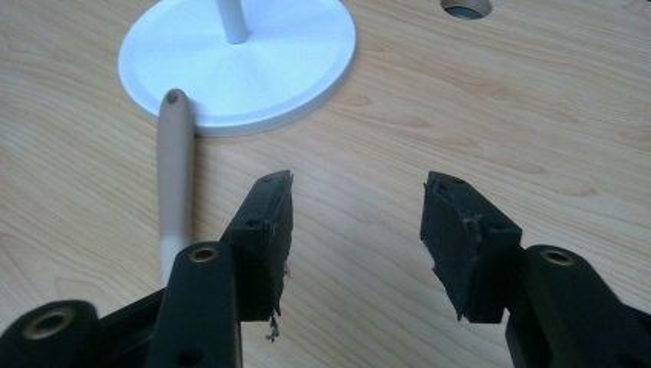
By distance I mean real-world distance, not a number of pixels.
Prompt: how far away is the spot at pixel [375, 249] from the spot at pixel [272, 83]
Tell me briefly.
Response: Somewhere around 6.1 in.

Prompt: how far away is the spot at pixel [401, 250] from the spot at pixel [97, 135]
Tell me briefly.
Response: Somewhere around 9.7 in.

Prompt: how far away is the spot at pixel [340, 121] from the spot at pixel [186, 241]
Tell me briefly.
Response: Somewhere around 5.5 in.

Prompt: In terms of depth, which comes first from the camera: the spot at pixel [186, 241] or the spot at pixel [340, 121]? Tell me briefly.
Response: It's the spot at pixel [186, 241].

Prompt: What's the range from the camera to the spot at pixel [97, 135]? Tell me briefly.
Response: Its depth is about 10.3 in.

